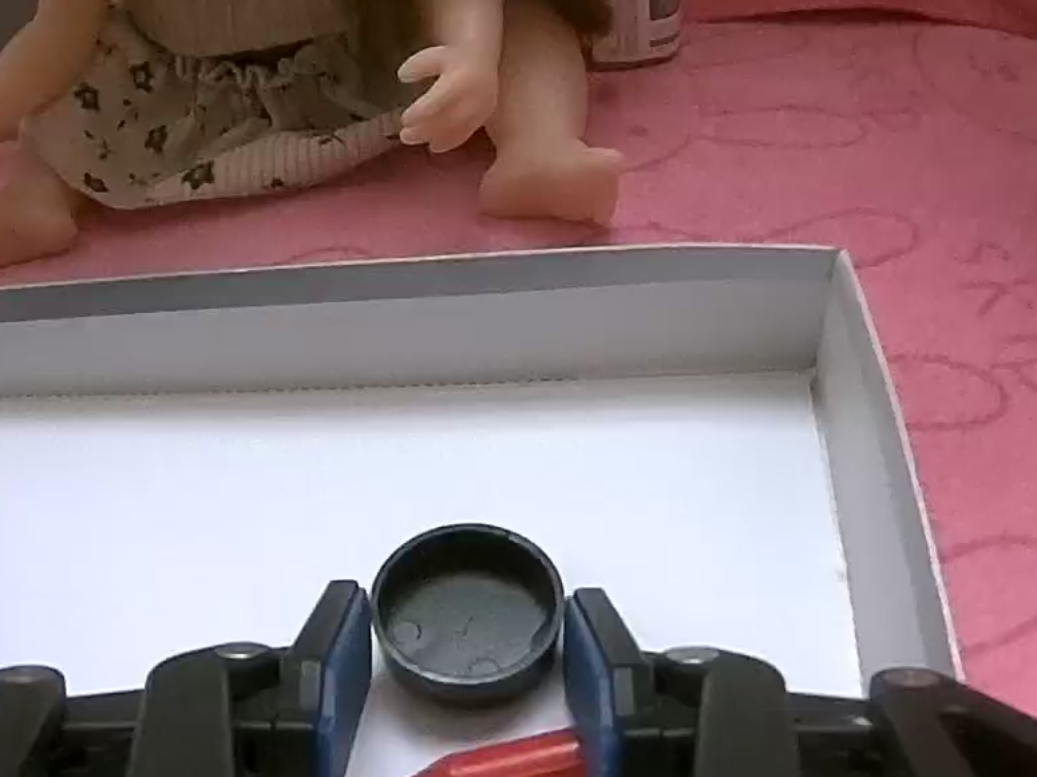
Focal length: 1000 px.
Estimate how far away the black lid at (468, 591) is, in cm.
16.8
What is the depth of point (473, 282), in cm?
20.6
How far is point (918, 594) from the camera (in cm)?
13.9
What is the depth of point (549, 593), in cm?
16.2
